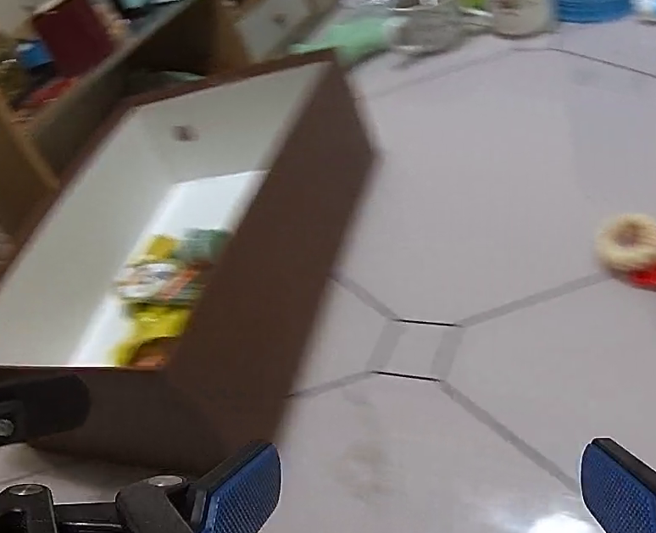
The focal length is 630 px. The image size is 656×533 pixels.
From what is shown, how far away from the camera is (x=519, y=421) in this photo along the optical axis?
1.139 ft

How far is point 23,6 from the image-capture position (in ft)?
4.18

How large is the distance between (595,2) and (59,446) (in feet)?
2.31

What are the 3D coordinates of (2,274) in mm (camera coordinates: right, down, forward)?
(-272, 3, 479)

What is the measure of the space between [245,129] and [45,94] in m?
0.66

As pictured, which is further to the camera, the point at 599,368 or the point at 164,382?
the point at 599,368

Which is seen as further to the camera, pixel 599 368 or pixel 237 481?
pixel 599 368

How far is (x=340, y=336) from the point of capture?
448mm

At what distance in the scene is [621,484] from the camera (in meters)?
0.10

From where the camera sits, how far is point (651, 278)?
14.65 inches

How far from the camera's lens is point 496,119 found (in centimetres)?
57.5

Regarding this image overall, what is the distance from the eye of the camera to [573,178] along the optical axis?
478mm

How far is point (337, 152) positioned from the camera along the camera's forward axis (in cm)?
50.9

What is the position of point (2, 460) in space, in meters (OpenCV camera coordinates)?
(-0.295, 0.164, 0.492)

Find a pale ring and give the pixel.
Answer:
[628,241]

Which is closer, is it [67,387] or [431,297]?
[67,387]

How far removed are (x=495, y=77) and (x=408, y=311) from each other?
32.1 cm

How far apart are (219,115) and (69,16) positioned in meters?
0.62
